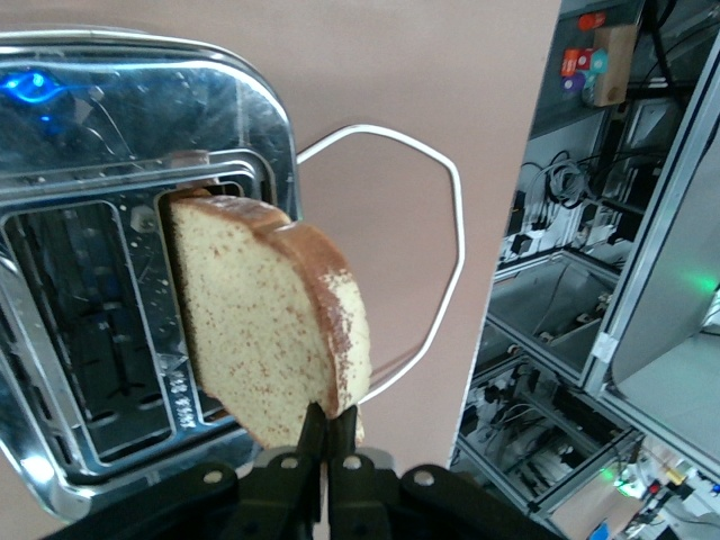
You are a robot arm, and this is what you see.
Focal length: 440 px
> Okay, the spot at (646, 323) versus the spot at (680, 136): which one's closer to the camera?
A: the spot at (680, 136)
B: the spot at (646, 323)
A
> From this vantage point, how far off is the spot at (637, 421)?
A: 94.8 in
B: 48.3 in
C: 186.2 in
B
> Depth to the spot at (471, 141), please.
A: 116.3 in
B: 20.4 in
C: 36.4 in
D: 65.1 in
B
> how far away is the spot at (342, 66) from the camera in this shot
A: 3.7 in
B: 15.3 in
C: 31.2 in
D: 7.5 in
B
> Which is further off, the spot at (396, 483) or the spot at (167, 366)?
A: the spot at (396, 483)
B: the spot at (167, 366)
B
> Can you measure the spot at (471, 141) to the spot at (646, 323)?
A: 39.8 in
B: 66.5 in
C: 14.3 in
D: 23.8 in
A
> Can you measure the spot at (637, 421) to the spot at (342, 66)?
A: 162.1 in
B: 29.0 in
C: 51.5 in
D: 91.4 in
C
